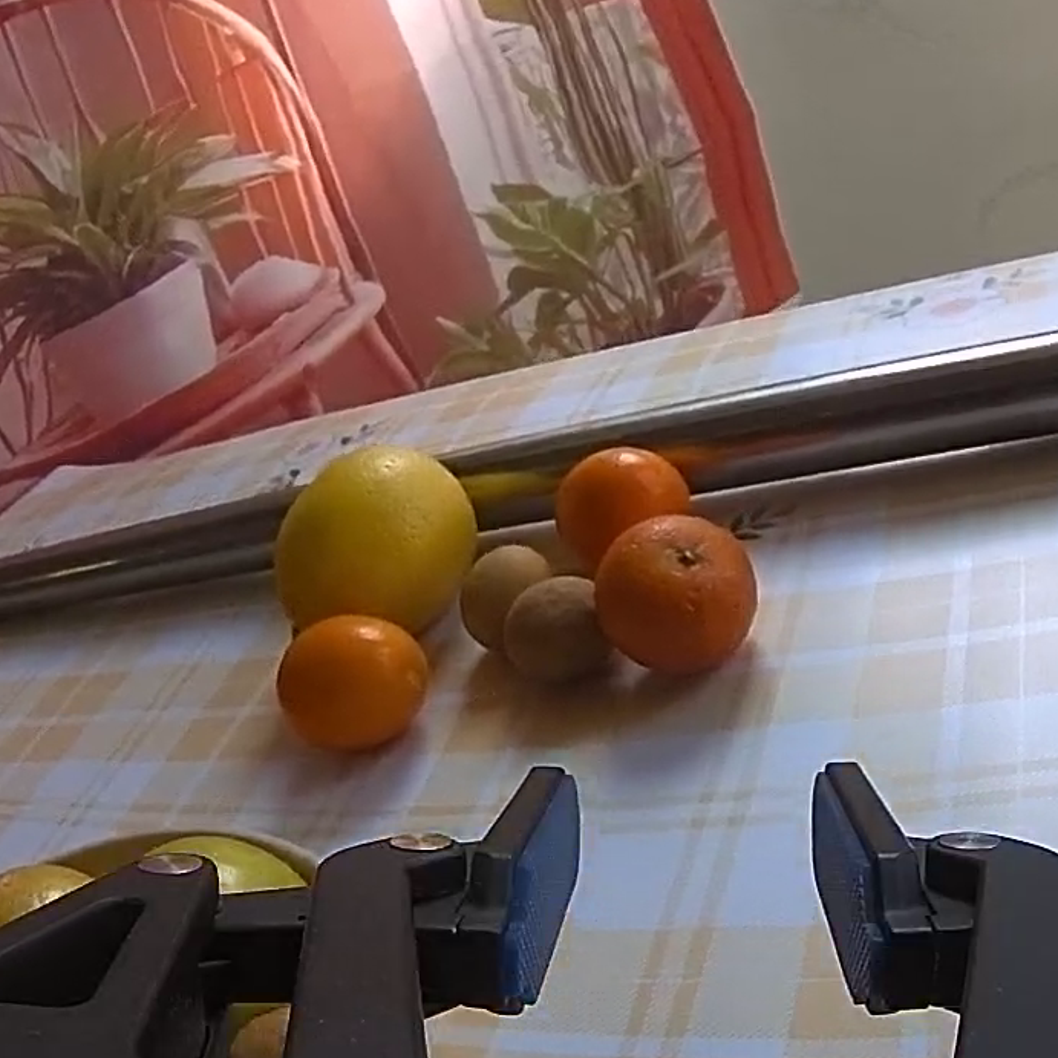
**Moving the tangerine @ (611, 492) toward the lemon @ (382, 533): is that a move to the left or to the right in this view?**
left

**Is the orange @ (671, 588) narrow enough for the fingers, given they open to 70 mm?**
yes

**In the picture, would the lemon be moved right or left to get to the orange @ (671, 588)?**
right

